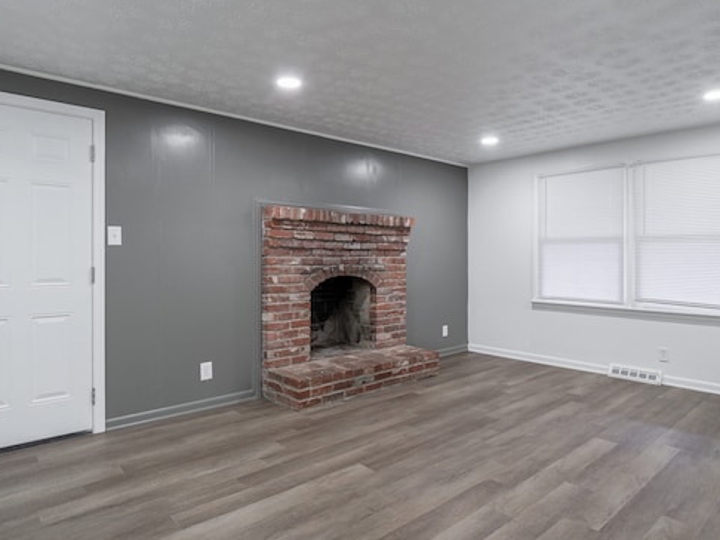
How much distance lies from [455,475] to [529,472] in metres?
0.42

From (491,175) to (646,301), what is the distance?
2.22 meters

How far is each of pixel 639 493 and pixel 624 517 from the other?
289 millimetres

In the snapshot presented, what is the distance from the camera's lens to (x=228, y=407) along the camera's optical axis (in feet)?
12.7

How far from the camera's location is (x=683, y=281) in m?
4.23

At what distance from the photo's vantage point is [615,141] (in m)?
4.61

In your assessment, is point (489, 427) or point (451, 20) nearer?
point (451, 20)

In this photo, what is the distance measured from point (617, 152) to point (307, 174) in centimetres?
304

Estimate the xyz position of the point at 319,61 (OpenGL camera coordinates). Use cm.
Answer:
(-23, 122, -280)

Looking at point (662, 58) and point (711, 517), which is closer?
point (711, 517)

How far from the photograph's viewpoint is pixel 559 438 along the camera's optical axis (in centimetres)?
309

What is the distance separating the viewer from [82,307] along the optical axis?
3286mm

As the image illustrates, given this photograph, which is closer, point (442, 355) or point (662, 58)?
point (662, 58)

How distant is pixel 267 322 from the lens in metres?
4.11

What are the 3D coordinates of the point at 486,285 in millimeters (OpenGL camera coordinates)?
(1555, -190, -5777)

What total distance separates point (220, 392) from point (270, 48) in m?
2.61

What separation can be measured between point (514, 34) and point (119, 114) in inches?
104

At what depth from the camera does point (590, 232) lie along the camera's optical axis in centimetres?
487

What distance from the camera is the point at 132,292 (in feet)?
11.4

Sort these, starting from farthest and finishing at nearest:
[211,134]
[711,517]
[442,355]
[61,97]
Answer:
[442,355] > [211,134] > [61,97] > [711,517]

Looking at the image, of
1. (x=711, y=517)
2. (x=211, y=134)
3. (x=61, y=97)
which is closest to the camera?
(x=711, y=517)

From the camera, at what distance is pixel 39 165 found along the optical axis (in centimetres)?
312

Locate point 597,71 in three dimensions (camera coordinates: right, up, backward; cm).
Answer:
(147, 122, -288)
